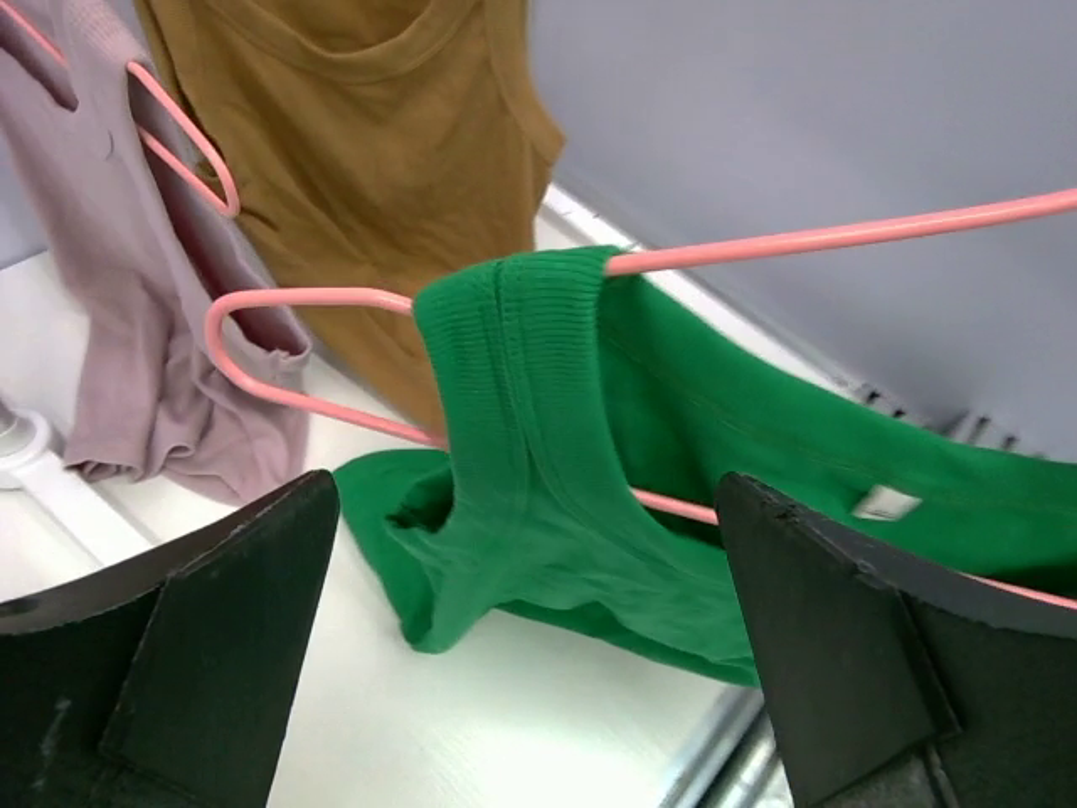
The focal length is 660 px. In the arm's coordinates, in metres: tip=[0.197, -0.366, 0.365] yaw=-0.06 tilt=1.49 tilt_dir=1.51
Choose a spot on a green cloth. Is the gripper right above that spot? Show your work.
Green cloth: pixel (584, 388)
Spot straight below the gripper: (462, 748)
Gap right in the image ≈ 0.012 m
Gap up in the image ≈ 0.030 m
Image right, in the arm's axes = (cos(yaw), sin(yaw)) = (cos(-0.06), sin(-0.06)) = (0.998, -0.060)
Image up, in the arm's axes = (-sin(yaw), cos(yaw)) = (0.060, 0.998)
Move = gap right * image right + gap up * image up = 0.012 * (0.998, -0.060) + 0.030 * (0.060, 0.998) = (0.014, 0.029) m
New position = tip + move = (0.197, -0.366) + (0.014, 0.029) = (0.211, -0.337) m
Length of the move = sqrt(0.014^2 + 0.029^2) = 0.032 m
Lined up (within 0.02 m)? 0.032 >= 0.02, so no
